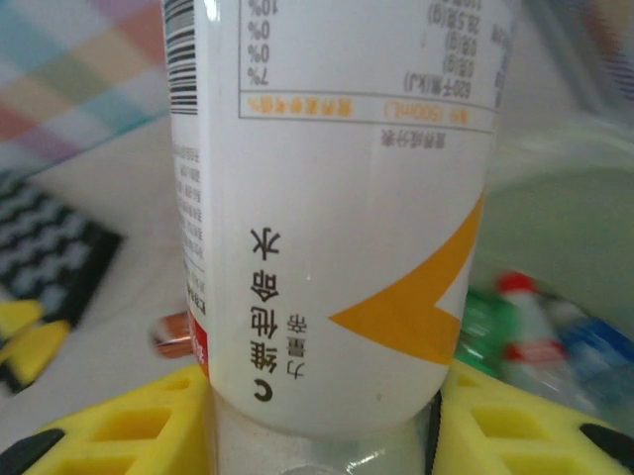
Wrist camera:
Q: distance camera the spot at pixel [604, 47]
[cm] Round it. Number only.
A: 49
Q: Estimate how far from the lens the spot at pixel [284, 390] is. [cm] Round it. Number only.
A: 7
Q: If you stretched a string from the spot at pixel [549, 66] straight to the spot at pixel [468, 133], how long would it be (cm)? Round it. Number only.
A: 54
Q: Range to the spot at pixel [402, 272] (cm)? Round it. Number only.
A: 6
